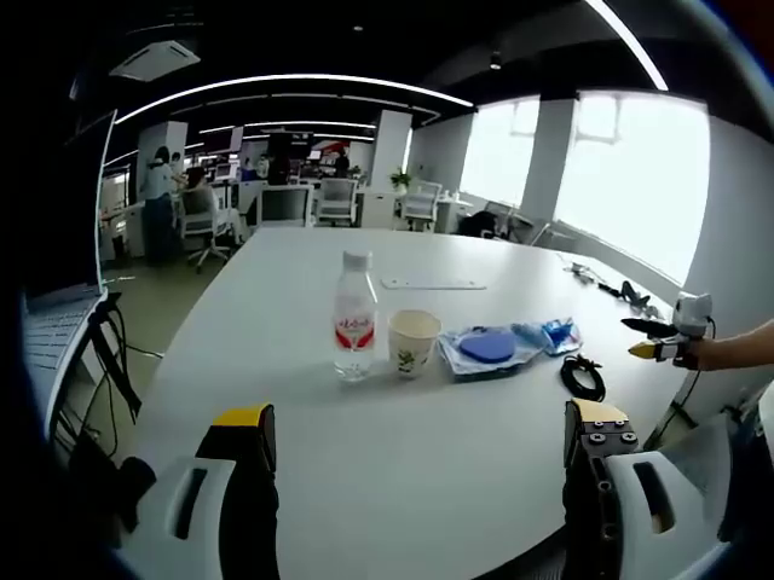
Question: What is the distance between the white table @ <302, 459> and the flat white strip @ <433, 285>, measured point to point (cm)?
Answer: It comes to 52.6 cm.

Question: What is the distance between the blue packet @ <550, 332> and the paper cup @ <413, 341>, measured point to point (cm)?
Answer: It comes to 32.9 cm.

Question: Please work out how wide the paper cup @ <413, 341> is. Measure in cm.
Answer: Looks like 6.0 cm.

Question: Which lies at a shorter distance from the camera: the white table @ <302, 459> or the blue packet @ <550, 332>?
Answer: The white table is closer.

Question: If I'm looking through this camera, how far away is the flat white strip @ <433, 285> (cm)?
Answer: About 66.7 cm from the camera.

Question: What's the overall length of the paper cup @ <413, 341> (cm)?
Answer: Around 9.3 cm long.

